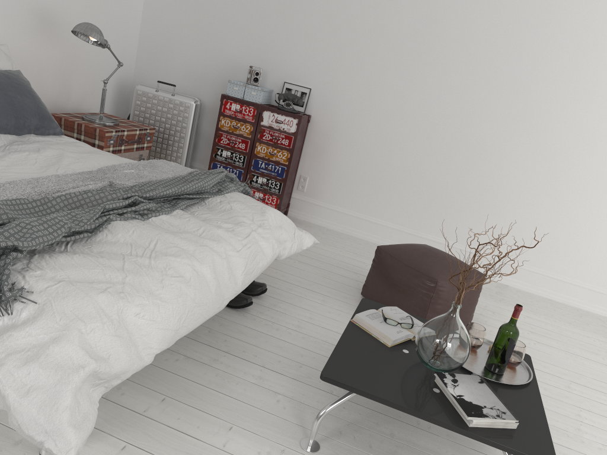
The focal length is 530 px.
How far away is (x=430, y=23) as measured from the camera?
420 cm

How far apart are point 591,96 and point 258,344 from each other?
10.5 ft

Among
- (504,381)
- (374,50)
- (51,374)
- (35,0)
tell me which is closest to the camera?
(51,374)

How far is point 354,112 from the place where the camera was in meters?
4.52

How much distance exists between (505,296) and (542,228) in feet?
2.15

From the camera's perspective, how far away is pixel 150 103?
15.5 feet

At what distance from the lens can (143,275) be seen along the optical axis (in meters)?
1.83

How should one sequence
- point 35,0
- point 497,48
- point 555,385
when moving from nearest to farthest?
point 555,385
point 35,0
point 497,48

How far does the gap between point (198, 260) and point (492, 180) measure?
3.00m

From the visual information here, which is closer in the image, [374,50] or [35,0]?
[35,0]

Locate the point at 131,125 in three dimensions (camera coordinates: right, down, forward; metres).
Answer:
(-1.38, -0.81, 4.21)

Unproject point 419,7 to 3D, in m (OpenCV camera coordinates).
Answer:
(0.93, -1.76, 4.19)

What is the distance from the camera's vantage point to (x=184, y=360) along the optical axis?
2289 mm

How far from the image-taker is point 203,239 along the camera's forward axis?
7.46 ft

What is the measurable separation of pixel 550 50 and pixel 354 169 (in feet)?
5.83

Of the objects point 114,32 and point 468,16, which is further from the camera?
point 114,32

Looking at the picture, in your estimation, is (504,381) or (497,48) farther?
(497,48)

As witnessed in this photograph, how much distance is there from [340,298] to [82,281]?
194 centimetres

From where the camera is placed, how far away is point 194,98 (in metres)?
4.72

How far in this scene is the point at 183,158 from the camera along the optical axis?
4.81 metres

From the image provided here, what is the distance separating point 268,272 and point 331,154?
1602mm

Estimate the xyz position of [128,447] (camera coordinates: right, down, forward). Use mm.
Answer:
(-579, 731, 1744)

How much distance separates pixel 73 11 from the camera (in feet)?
13.5
